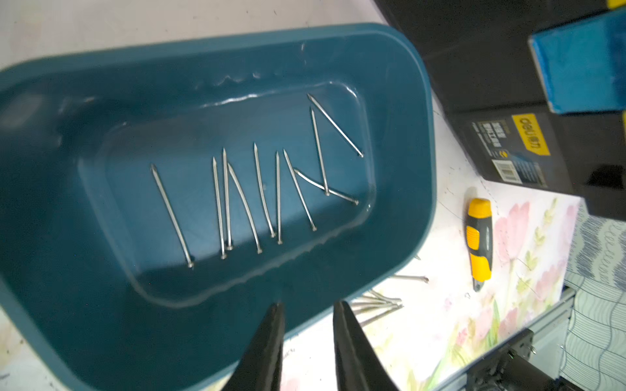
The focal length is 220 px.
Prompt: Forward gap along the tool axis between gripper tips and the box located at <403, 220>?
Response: Around 10.2 centimeters forward.

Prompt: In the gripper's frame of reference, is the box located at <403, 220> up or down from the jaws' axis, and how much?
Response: It's 2.3 centimeters down.

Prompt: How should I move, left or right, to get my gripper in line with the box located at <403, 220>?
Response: Easy: right.

